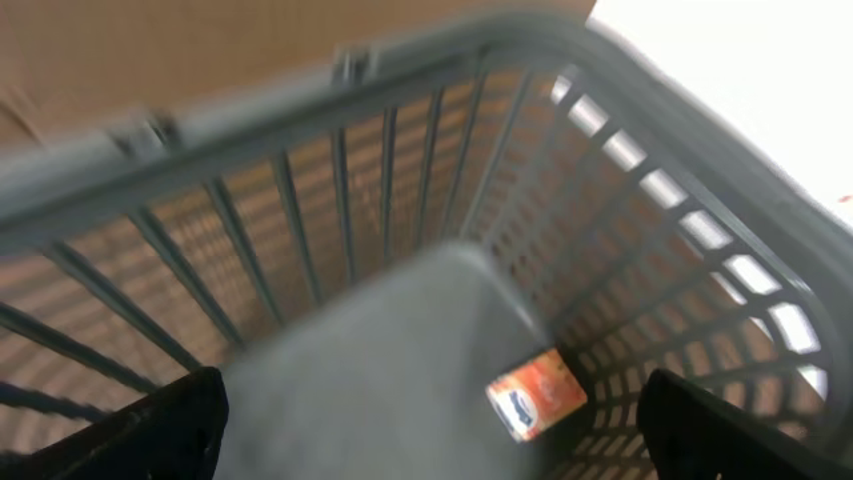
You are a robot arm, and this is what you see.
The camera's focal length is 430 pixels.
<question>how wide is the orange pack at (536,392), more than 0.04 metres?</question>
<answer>yes</answer>
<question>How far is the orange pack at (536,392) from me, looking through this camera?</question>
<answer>about 0.397 metres</answer>
